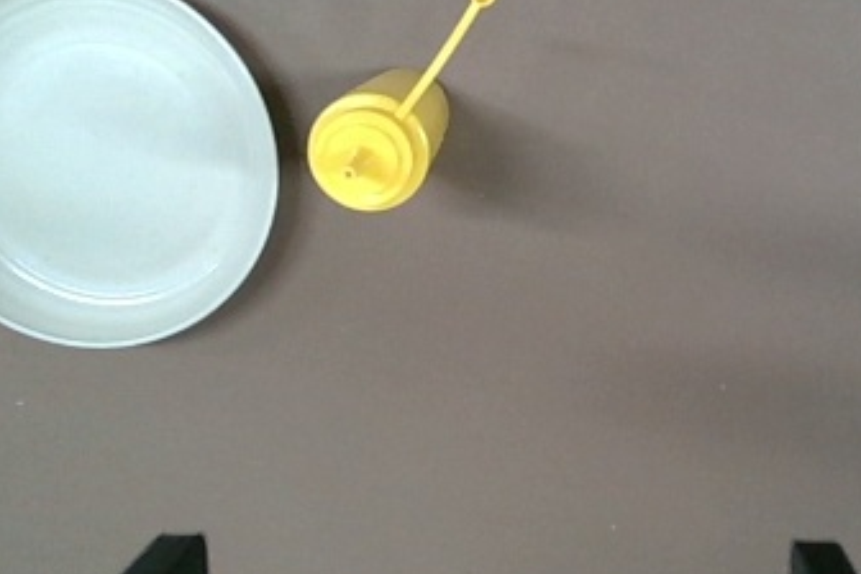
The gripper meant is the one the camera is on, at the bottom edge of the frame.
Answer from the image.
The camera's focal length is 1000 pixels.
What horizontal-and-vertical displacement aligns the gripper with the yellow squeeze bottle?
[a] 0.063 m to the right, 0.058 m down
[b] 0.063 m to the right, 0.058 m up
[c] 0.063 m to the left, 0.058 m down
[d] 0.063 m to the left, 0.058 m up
[d] 0.063 m to the left, 0.058 m up
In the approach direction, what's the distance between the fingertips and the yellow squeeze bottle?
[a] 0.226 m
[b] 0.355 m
[a] 0.226 m
